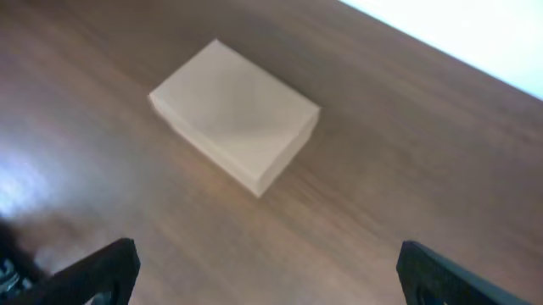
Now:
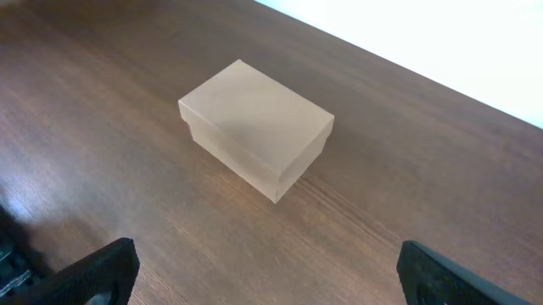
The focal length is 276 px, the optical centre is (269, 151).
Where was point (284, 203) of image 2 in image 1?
[268, 197]
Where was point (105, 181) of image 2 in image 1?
[86, 178]
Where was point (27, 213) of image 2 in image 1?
[10, 212]
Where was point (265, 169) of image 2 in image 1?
[244, 172]
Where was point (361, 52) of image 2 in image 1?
[359, 17]
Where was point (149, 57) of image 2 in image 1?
[123, 31]
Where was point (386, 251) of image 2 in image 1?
[370, 245]
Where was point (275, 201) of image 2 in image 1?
[258, 195]
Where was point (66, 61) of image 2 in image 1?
[32, 39]
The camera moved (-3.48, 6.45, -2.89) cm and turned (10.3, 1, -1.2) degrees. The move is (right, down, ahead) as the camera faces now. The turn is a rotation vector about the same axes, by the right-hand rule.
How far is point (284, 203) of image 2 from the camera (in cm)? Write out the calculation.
Same point in image 1: (268, 197)
Lens distortion: small
Corrected for the turn = (268, 197) rotated by (-10.3, -1, 1.2) degrees = (261, 250)
Shift in y = 250 − 203 = 47 px
Pixels from centre = 250 − 151 = 99 px
Depth = (focal length × move down − pixels from centre × move ahead) ÷ shift = (276 × 6.45 − 99 × (-2.89)) ÷ 47 = (1780.2 − (-286.11)) ÷ 47 = 2066.31 ÷ 47 = 44.0 cm
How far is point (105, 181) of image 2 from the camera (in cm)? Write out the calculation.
Same point in image 1: (86, 178)
Lens distortion: small
Corrected for the turn = (86, 178) rotated by (-10.3, -1, 1.2) degrees = (72, 226)
Shift in y = 226 − 181 = 45 px
Pixels from centre = 226 − 151 = 75 px
Depth = (focal length × move down − pixels from centre × move ahead) ÷ shift = (276 × 6.45 − 75 × (-2.89)) ÷ 45 = (1780.2 − (-216.75)) ÷ 45 = 1996.95 ÷ 45 = 44.4 cm
